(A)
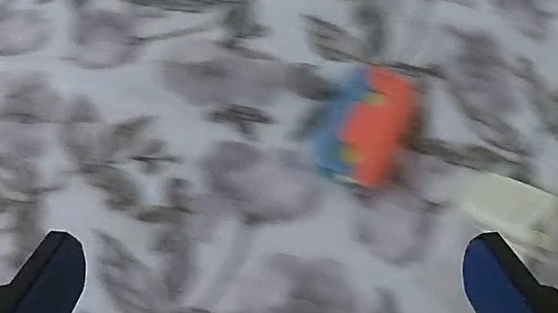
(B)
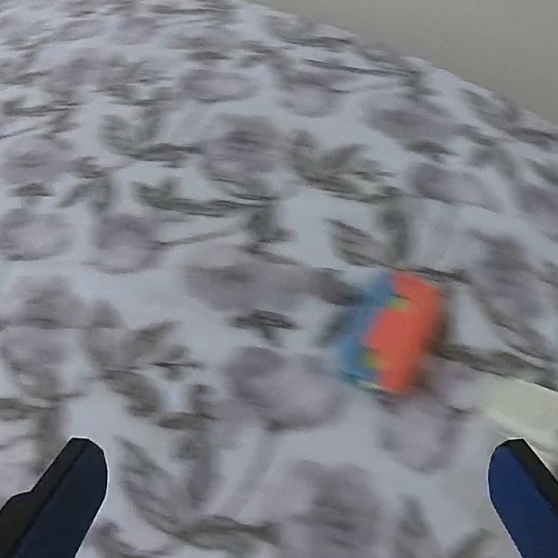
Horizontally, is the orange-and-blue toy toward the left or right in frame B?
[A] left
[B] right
[B] right

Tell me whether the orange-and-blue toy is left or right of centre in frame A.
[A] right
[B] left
[A] right

